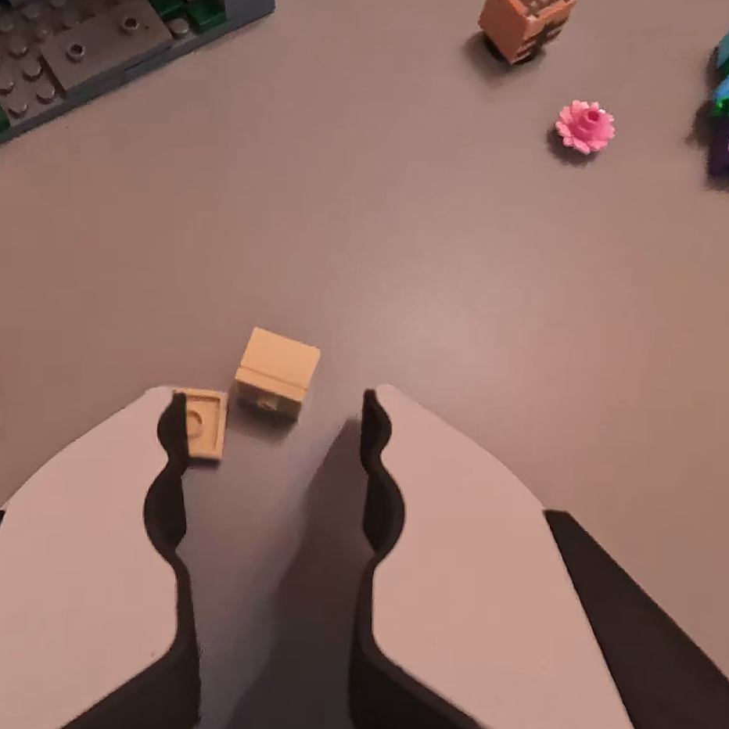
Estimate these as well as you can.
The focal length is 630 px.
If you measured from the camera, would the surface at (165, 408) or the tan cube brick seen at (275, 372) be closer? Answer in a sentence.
Of the surface at (165, 408) and the tan cube brick seen at (275, 372), the one in front from the camera's view is the surface at (165, 408).

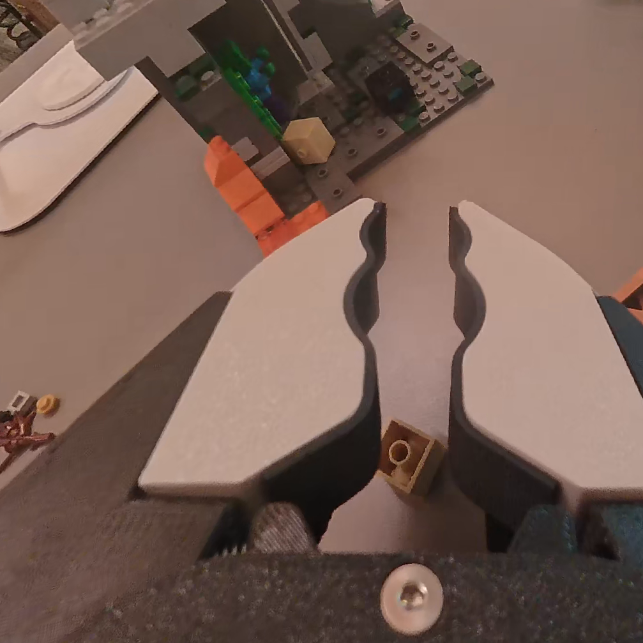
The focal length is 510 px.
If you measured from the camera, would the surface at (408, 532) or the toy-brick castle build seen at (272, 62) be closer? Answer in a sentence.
Of the surface at (408, 532) and the toy-brick castle build seen at (272, 62), the one in front from the camera's view is the surface at (408, 532).

